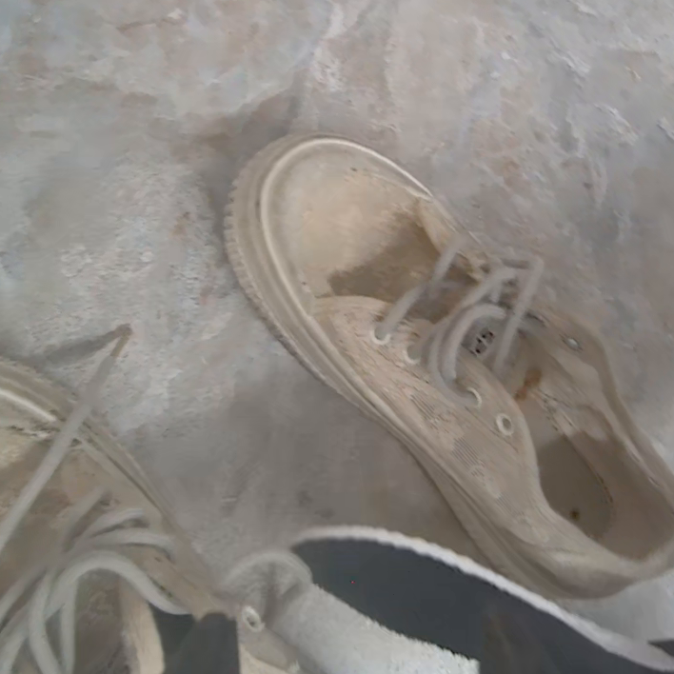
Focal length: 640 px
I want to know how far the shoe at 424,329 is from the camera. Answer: 25.3 centimeters
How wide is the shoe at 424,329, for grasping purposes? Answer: 7.9 centimeters
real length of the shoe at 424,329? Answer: 22.6 centimeters
